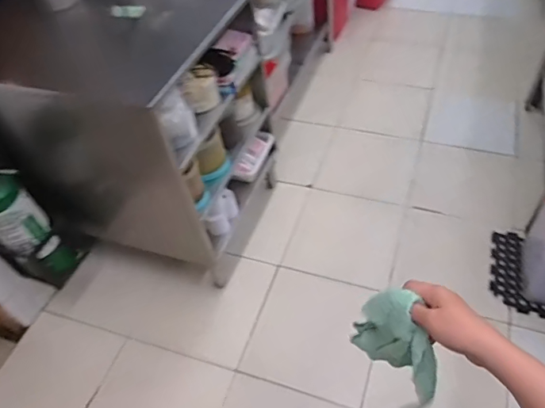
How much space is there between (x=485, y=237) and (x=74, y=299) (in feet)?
5.017

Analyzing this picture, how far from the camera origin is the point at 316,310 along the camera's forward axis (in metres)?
1.577

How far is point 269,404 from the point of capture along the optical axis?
1.353 metres

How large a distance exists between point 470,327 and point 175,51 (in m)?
1.556

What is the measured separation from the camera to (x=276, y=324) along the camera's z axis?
156.9cm

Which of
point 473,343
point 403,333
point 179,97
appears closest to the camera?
point 473,343

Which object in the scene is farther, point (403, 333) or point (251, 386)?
point (251, 386)

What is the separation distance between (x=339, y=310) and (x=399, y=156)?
0.664 metres

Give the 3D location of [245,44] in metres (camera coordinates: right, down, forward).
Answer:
(-0.082, -0.498, 1.408)

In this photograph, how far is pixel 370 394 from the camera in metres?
1.346

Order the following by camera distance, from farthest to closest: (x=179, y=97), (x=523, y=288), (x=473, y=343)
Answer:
(x=523, y=288) > (x=179, y=97) > (x=473, y=343)

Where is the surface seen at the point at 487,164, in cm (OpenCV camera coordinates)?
(85.0, -15.7, 173.6)

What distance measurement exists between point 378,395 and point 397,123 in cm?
149.4

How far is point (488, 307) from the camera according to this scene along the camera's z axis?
1529mm

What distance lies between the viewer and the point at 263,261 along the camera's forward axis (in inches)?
66.71

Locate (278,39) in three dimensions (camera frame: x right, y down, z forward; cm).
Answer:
(2.4, -65.1, 176.9)

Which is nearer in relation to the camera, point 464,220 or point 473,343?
point 473,343

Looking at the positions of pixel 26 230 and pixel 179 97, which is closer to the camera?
pixel 179 97

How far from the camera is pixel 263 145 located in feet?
5.621

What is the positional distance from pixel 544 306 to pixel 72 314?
5.350 feet

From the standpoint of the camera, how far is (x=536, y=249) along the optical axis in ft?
5.214

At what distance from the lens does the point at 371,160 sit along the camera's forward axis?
183.7 centimetres

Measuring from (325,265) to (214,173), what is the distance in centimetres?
53.9
